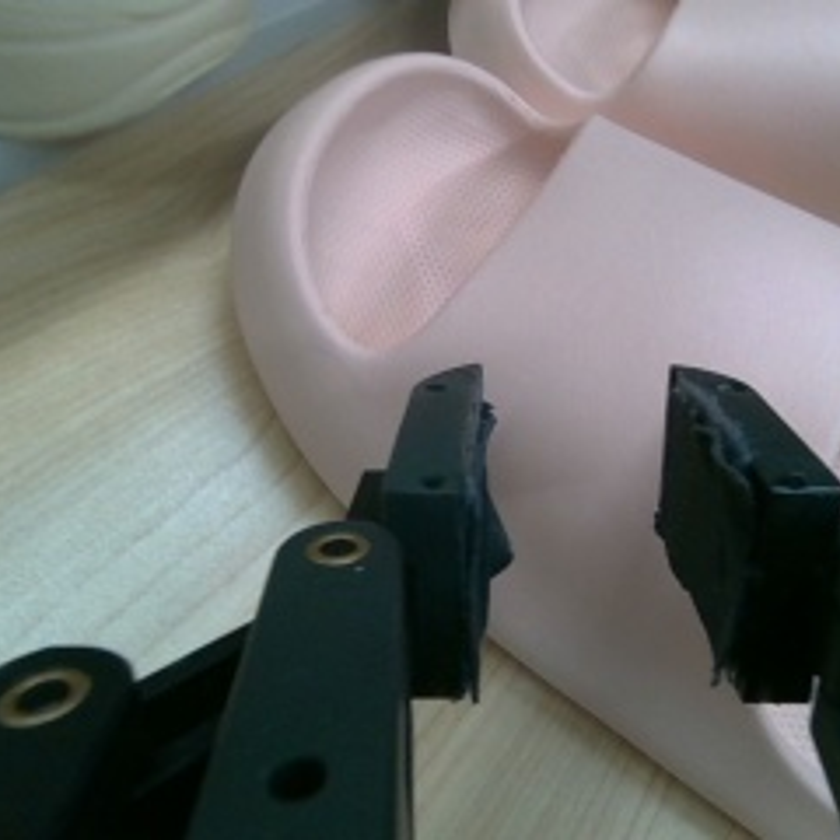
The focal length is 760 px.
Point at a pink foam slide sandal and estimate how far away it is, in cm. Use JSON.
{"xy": [467, 232], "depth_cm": 18.5}
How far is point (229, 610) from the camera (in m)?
0.152
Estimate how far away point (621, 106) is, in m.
0.187
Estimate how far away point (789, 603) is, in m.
0.078
